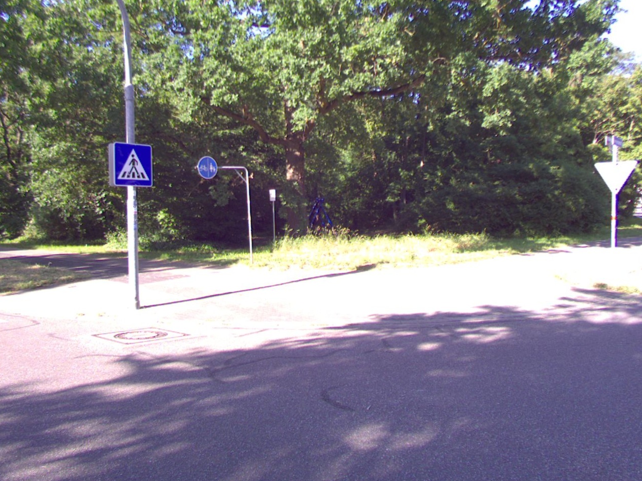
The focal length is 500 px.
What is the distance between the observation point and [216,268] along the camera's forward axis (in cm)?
1501

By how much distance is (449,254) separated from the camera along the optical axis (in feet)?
57.3

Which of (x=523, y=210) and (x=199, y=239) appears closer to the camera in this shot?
(x=199, y=239)

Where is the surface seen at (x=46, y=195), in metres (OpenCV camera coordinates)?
(-14.18, -2.25, 24.91)

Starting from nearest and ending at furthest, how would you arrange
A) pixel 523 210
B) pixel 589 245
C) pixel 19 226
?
1. pixel 589 245
2. pixel 523 210
3. pixel 19 226

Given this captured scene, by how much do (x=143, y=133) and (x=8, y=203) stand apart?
22.1 metres

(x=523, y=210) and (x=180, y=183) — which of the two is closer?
(x=180, y=183)

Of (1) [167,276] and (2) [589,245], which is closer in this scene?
(1) [167,276]

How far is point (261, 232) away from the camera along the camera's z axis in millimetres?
45303

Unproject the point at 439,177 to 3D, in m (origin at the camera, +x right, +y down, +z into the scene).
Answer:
(7.58, -4.02, 33.24)

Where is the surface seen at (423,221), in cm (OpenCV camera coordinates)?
(565, -108, 2859)

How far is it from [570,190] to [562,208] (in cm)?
115

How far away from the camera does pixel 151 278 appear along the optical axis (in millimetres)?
12911

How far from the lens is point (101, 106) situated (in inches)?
679

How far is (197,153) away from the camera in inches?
781

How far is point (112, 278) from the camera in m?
12.9

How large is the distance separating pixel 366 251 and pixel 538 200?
566 inches

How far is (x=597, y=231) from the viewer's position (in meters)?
28.5

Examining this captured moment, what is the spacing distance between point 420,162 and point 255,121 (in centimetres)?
2274

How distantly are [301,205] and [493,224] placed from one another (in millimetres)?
11393

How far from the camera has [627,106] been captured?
37.3 meters

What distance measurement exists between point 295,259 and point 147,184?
6.78 meters

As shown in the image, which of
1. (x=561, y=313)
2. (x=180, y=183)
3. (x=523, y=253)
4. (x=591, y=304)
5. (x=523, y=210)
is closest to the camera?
(x=561, y=313)
